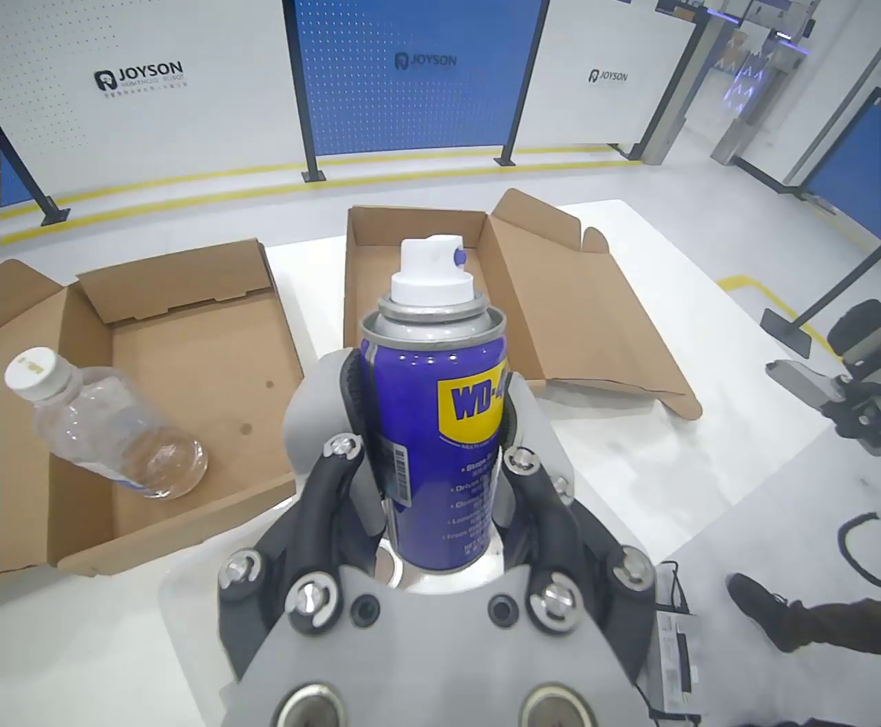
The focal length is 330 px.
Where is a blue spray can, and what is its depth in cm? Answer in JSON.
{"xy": [432, 347], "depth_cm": 9.2}
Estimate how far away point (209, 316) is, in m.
0.419
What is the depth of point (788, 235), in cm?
249.4
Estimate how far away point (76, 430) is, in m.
0.192
